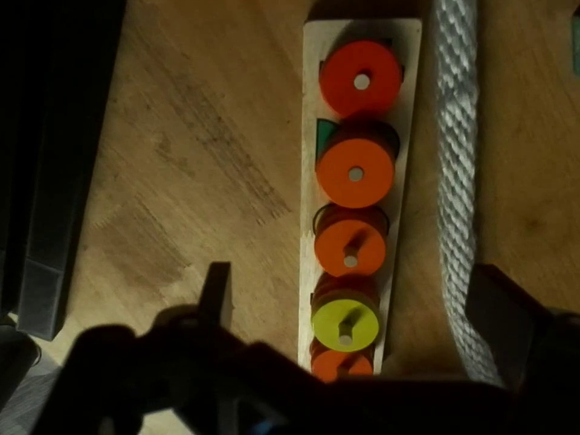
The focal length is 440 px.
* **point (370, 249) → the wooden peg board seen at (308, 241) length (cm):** 4.0
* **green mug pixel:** Green mug not found
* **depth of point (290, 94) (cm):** 22.8
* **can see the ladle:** NO
